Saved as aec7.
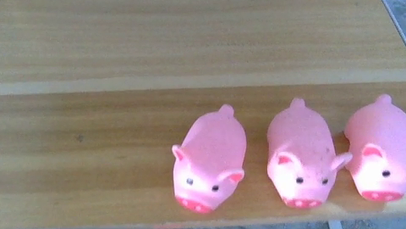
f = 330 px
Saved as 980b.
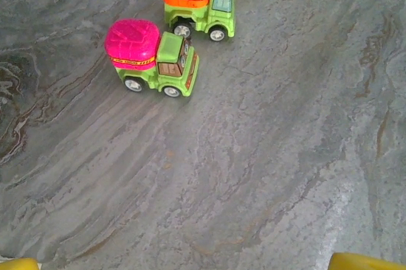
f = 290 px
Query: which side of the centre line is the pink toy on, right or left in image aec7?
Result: Right.
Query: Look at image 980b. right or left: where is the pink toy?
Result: Left.
